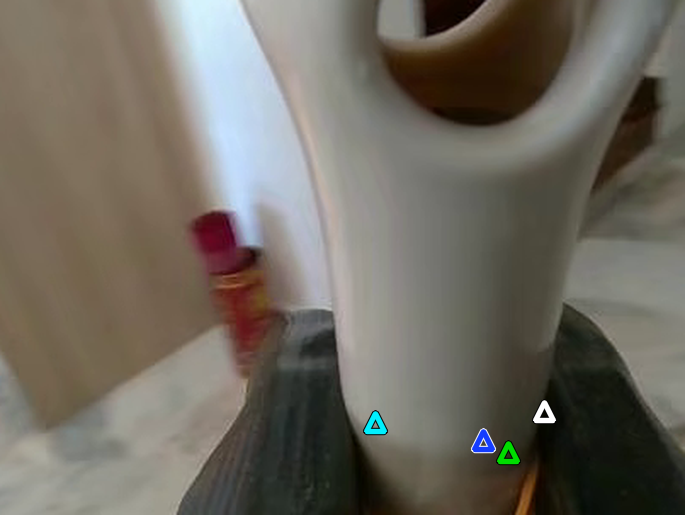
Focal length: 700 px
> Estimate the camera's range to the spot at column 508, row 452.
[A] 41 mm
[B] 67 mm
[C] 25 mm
[B] 67 mm
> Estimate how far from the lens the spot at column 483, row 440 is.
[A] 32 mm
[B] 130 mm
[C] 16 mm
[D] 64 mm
[D] 64 mm
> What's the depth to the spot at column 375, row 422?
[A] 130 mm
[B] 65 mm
[B] 65 mm
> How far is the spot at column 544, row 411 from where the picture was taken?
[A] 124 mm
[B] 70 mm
[B] 70 mm
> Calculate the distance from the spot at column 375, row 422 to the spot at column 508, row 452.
14 mm
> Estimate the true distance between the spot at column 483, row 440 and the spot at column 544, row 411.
10 mm
